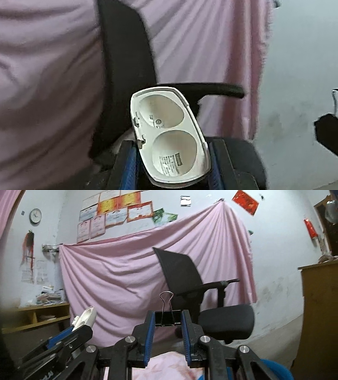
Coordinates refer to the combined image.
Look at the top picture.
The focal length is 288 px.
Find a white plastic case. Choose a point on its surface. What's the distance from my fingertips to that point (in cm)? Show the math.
Where the fingertips would meet: at (168, 150), depth: about 13.1 cm
White plastic case: at (171, 137), depth: about 12.4 cm
Forward = object depth - fingertip depth = 12.4 - 13.1 = -0.7 cm
Right of the fingertips: about 0.1 cm
Down from the fingertips: about -0.8 cm
Straight-line distance = sqrt(forward^2 + right^2 + down^2) = sqrt((-0.7)^2 + 0.1^2 + (-0.8)^2) = 1.1 cm
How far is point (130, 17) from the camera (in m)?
0.938
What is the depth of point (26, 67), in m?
0.907
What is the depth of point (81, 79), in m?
0.993
